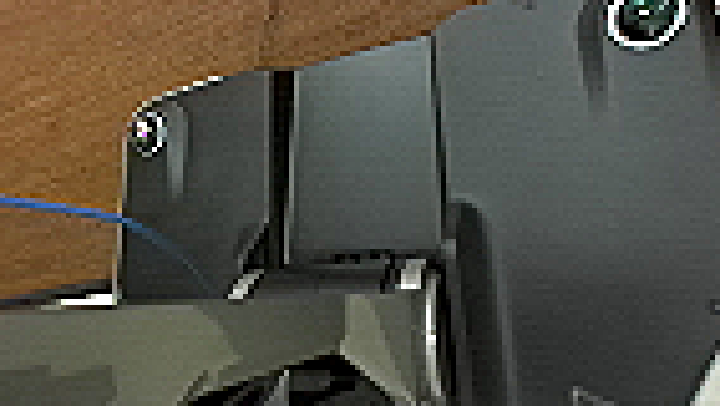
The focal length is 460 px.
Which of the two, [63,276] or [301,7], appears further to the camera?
[63,276]

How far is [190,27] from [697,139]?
2.648 ft

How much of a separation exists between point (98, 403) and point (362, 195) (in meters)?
0.351

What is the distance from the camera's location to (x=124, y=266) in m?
0.563

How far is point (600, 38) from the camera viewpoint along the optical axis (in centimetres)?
38.5

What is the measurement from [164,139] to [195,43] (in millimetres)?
377

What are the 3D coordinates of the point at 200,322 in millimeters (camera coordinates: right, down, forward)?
(-62, 47, 180)

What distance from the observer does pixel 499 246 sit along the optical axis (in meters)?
0.387

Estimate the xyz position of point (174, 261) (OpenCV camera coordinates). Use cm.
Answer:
(-21.3, 6.7, 53.0)

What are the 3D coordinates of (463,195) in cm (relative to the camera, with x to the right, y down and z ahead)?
(9.1, -0.7, 40.4)

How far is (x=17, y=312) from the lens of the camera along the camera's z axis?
13.1cm

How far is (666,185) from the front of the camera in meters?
0.362

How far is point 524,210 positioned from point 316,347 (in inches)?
9.08

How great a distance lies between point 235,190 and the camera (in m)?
0.508

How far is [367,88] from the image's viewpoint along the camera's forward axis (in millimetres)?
505

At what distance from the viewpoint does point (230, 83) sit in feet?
1.766

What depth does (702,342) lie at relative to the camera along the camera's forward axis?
0.339m

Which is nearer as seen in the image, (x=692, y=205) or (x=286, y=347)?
(x=286, y=347)

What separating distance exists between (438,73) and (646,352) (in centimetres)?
29.1

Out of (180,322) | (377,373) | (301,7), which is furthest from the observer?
(301,7)

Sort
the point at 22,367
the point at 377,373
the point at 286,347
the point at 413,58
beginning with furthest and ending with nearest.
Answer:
the point at 413,58 → the point at 377,373 → the point at 286,347 → the point at 22,367

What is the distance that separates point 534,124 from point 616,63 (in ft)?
0.259

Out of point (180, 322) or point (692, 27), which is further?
point (692, 27)
